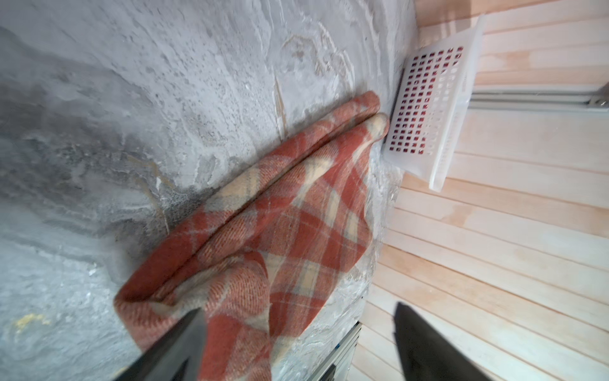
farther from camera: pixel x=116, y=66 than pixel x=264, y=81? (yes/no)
no
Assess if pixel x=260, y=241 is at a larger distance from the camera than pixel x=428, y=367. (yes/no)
yes
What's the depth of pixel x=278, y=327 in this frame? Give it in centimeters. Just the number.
24.6
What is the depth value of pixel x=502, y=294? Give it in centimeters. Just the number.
55.6
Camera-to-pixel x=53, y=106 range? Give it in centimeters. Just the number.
8.9
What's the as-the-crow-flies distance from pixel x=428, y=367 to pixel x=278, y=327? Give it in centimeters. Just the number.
20.8
